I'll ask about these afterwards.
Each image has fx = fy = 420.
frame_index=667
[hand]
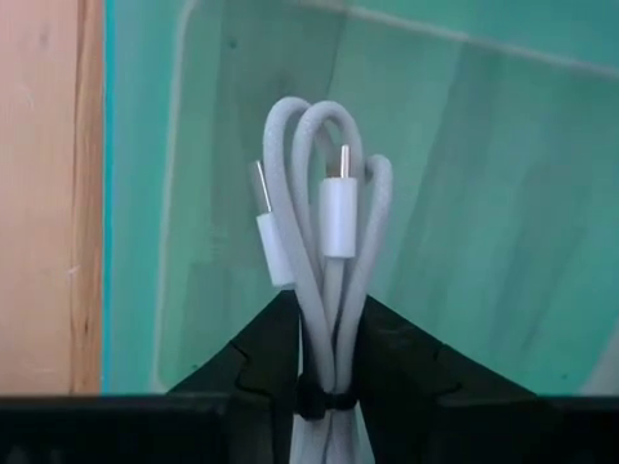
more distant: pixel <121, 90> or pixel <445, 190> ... pixel <445, 190>
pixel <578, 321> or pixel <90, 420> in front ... pixel <90, 420>
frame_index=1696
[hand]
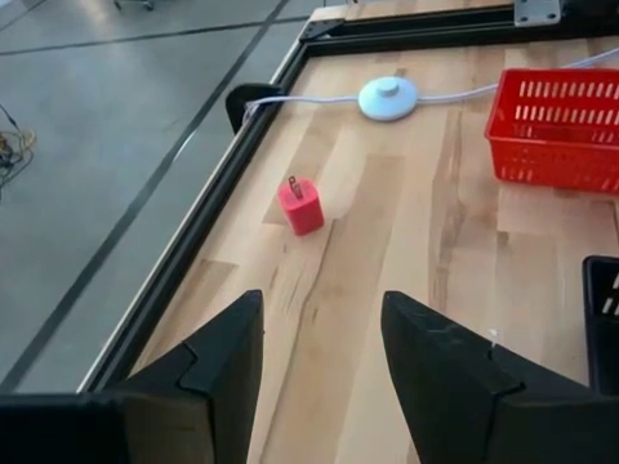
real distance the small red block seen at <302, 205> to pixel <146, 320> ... 0.173 meters
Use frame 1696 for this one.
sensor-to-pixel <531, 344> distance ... 0.296 meters
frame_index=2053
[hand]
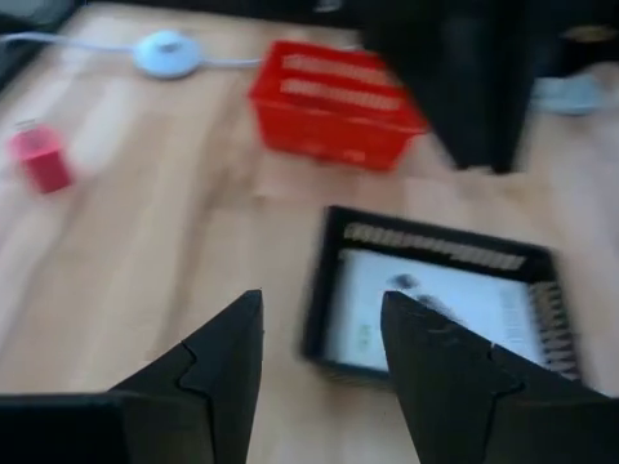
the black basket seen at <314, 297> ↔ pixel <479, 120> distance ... 0.133 meters
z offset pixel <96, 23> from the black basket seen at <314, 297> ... 0.264 meters
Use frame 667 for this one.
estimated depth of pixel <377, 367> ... 0.078 meters
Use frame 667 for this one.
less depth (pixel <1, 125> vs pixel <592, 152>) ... pixel <1, 125>
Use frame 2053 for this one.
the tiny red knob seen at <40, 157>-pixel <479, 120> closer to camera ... pixel <479, 120>
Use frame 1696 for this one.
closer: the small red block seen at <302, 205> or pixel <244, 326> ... pixel <244, 326>
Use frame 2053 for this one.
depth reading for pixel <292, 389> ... 0.256 meters
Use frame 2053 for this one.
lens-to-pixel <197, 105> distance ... 0.426 meters
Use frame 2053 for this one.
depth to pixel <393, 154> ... 0.375 meters
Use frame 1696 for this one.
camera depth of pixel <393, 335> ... 0.096 meters
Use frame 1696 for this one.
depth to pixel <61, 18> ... 4.262 meters
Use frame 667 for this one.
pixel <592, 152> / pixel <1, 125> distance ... 0.238 meters
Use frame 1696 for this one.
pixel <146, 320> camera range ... 0.361 meters
